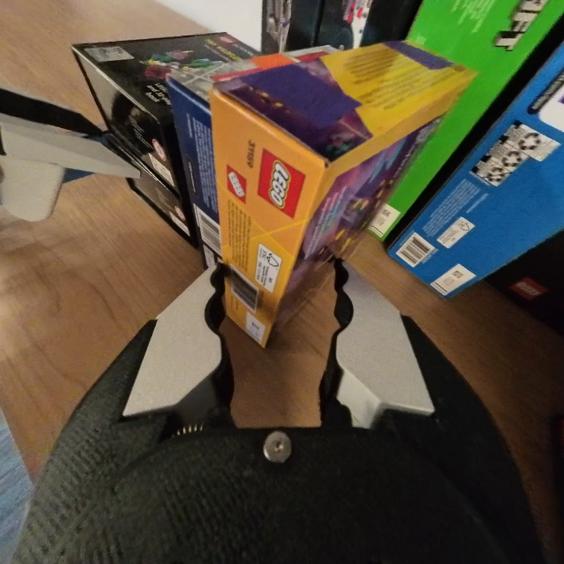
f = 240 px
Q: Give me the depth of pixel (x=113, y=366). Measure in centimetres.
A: 7 cm
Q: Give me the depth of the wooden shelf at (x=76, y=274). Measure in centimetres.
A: 20 cm
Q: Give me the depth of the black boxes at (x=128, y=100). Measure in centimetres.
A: 14 cm
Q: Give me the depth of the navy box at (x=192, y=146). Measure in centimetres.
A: 10 cm
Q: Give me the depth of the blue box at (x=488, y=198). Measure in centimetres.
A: 17 cm
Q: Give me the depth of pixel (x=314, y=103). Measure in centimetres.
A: 7 cm
